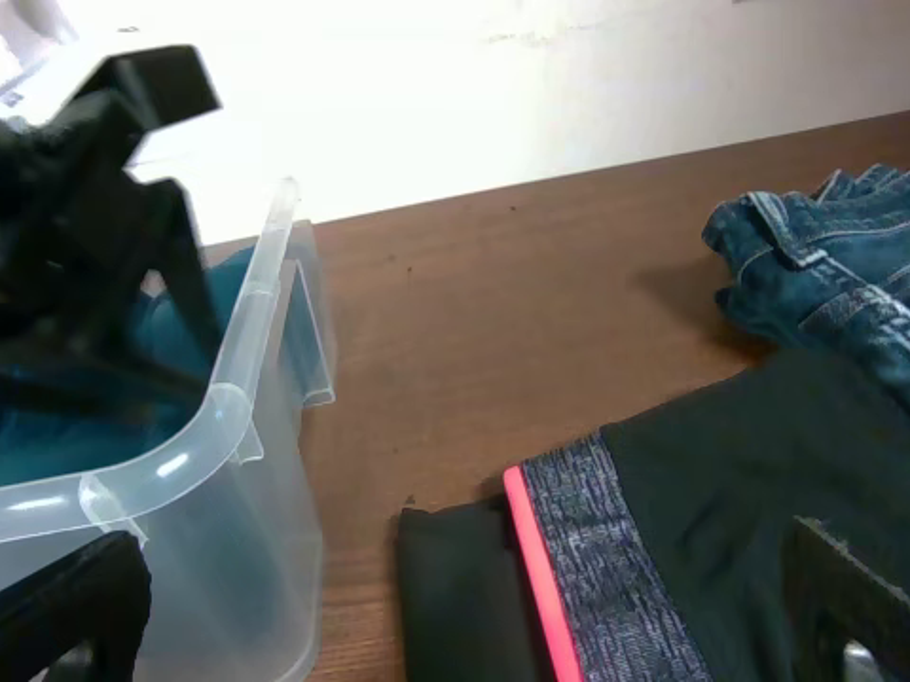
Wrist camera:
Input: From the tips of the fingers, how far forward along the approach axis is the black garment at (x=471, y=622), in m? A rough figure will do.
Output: 0.10
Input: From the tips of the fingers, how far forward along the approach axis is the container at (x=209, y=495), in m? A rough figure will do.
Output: 0.07
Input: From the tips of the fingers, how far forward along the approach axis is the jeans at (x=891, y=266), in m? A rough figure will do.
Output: 0.21
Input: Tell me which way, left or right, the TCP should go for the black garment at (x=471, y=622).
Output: right
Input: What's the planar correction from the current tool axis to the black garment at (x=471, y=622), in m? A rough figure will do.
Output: right 0.01, down 0.12
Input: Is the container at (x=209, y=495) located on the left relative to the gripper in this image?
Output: Yes
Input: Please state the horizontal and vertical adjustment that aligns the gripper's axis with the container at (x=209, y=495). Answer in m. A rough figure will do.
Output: left 0.06, down 0.04
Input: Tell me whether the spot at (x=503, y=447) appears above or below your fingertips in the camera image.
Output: Above
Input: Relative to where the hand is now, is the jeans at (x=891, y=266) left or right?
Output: right
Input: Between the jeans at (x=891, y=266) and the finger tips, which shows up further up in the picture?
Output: The jeans at (x=891, y=266)
